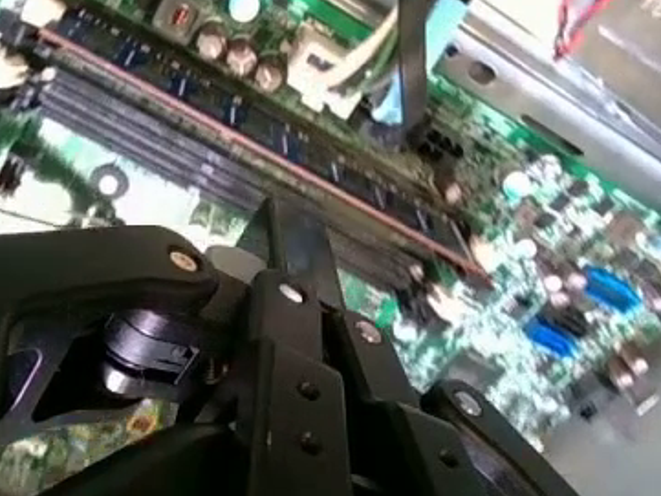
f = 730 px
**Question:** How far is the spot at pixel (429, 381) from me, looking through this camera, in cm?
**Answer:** 27.3 cm

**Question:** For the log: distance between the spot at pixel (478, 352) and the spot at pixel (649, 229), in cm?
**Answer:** 7.0 cm

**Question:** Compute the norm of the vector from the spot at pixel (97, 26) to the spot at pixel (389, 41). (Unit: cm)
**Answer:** 7.6 cm

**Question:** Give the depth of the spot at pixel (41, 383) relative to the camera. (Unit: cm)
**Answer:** 9.2 cm

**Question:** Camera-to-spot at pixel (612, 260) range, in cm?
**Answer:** 25.3 cm

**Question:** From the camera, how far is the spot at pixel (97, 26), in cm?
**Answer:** 18.2 cm

